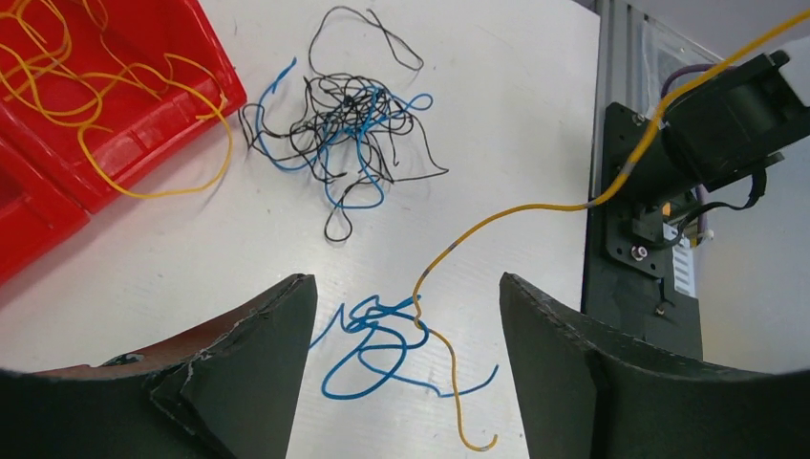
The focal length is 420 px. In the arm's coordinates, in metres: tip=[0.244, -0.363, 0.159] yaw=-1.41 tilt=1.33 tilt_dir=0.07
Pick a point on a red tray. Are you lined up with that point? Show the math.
Red tray: at (54, 188)
Where the gripper would land if lowered straight down: (334, 347)
Offset right in the image ≈ -0.155 m
Offset up in the image ≈ 0.061 m
Image right, in the arm's axes = (cos(yaw), sin(yaw)) = (cos(-1.41), sin(-1.41)) = (0.160, -0.987)
Image up, in the arm's axes = (-sin(yaw), cos(yaw)) = (0.987, 0.160)
Move = offset right × image right + offset up × image up = -0.155 × (0.160, -0.987) + 0.061 × (0.987, 0.160) = (0.035, 0.163) m
Target = tip + move = (0.244, -0.363) + (0.035, 0.163) = (0.279, -0.200) m
Length of the move = √(0.035² + 0.163²) = 0.167 m
Lined up (within 0.02 m)? 0.167 ≥ 0.02, so no
